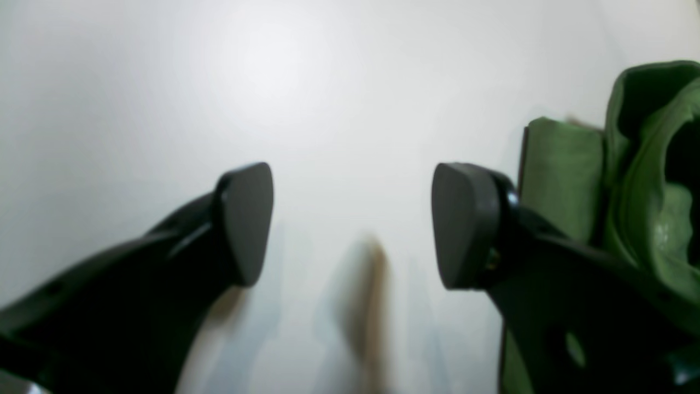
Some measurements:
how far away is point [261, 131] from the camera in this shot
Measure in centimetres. 14.0 cm.
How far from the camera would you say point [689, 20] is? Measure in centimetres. 30.0 cm.
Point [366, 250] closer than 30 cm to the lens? Yep.
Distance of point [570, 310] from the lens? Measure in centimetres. 6.2 cm.
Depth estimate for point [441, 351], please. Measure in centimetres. 16.8 cm.
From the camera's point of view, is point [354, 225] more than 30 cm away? Nope.
